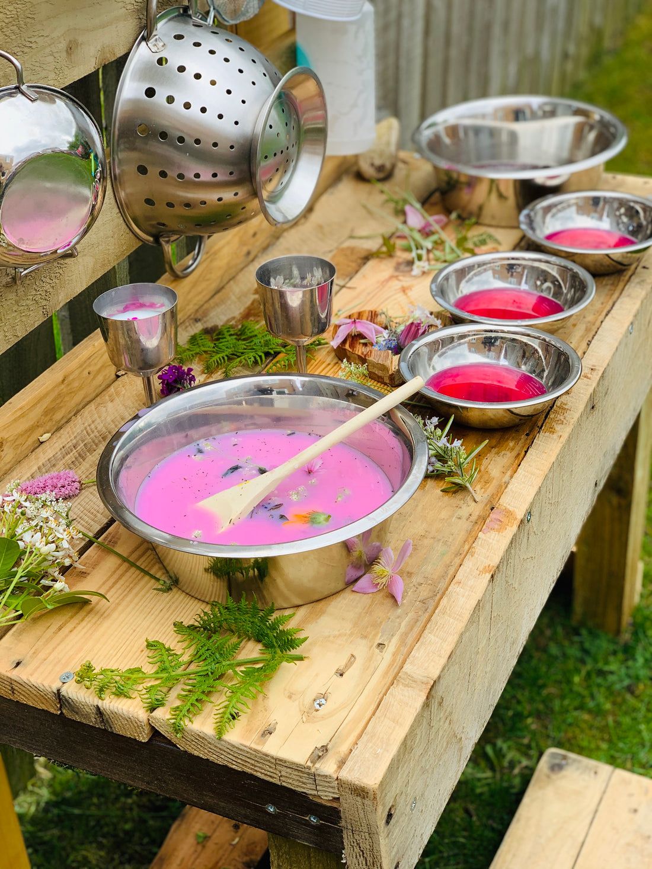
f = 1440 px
How long do you think the shallow metal bowl located at (259, 411) is (meters)? Reply in plain English.
Judging from the image, the shallow metal bowl located at (259, 411) is about 0.29 metres long.
How far is the wooden spoon located at (268, 480) from the shallow metal bowl located at (259, 411) (meters)? Reply in plain English.
The 3D distance between the wooden spoon located at (268, 480) and the shallow metal bowl located at (259, 411) comes to 0.16 metres.
Would the small metal goblet located at (139, 329) make it through a 0.2 metres-wide passage?
yes
